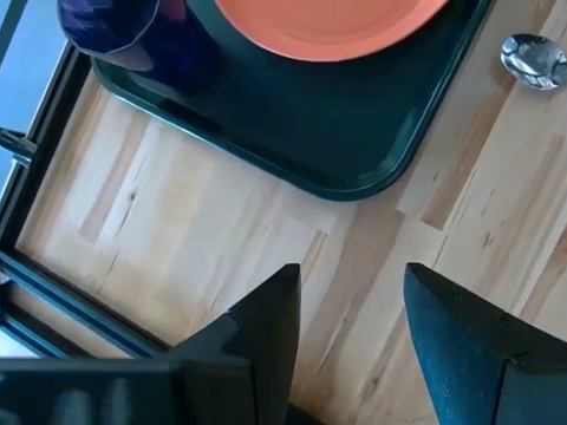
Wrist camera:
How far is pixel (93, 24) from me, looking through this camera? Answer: approximately 0.294 meters
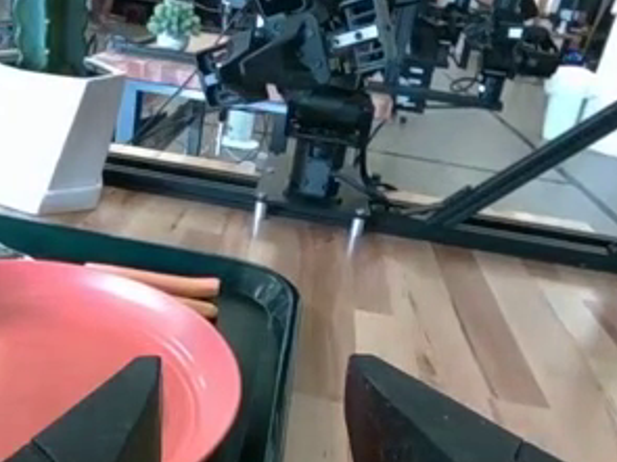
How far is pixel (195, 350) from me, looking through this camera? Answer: approximately 0.417 meters
